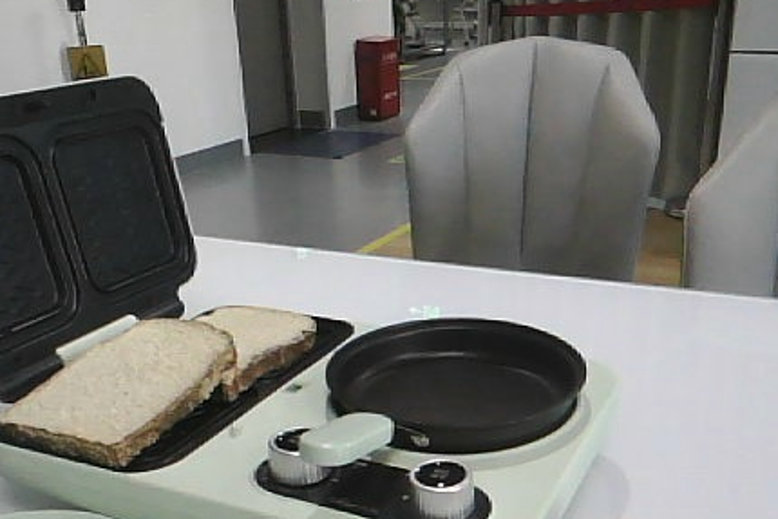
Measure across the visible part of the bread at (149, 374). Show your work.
Physical span ≈ 13.6 cm
Endpoints: (48, 451), (211, 327)
Span in the image = √((211 − 48)² + (451 − 327)²) = 205 px
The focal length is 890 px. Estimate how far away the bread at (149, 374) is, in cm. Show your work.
Distance from the camera = focal length × physical span ÷ span in the image = 890 × 13.6 ÷ 205 = 59.0 cm
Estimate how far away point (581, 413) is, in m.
0.539
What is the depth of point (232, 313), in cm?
68.9
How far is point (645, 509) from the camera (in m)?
0.551
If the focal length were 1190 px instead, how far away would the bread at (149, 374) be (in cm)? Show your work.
Distance from the camera = focal length × physical span ÷ span in the image = 1190 × 13.6 ÷ 205 = 78.9 cm
